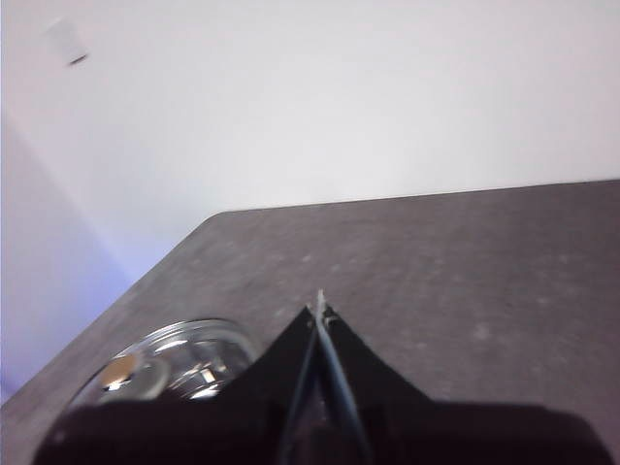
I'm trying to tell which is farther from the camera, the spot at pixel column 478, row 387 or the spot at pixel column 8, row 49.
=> the spot at pixel column 8, row 49
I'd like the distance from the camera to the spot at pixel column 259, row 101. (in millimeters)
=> 918 millimetres
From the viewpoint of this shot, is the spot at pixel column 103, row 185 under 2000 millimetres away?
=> yes
